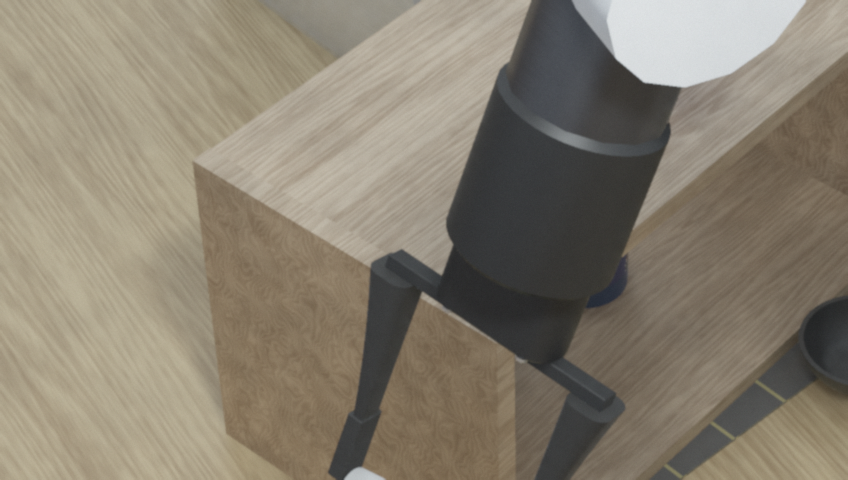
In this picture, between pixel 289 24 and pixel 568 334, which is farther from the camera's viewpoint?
pixel 289 24

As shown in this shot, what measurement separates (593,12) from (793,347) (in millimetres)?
784

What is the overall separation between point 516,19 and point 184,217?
0.320m

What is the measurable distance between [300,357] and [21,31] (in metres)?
0.518

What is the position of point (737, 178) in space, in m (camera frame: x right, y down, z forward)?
(0.208, -0.041, 1.650)

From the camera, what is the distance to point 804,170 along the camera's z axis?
1.650 m

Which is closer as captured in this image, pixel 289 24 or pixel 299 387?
pixel 299 387

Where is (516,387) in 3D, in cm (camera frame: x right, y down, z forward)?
(5.6, 9.0, 151.6)

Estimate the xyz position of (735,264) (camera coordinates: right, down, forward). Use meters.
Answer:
(0.199, 0.016, 1.590)

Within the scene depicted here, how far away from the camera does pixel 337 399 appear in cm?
139.6

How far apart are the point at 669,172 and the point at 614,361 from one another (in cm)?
21.5

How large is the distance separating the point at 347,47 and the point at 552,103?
0.908m

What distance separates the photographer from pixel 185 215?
1660 millimetres

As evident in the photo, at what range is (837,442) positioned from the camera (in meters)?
1.493

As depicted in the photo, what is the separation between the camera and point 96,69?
177.7 centimetres

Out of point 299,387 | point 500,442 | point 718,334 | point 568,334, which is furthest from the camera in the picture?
point 718,334

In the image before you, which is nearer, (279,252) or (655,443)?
(279,252)

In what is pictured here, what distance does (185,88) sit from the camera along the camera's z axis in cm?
175.9

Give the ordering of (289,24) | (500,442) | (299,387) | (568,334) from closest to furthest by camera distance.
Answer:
(568,334) → (500,442) → (299,387) → (289,24)

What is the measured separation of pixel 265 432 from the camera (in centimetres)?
147.7

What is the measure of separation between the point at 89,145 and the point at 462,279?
0.856 m

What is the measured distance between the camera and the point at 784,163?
1.660 meters

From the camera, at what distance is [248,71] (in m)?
1.771
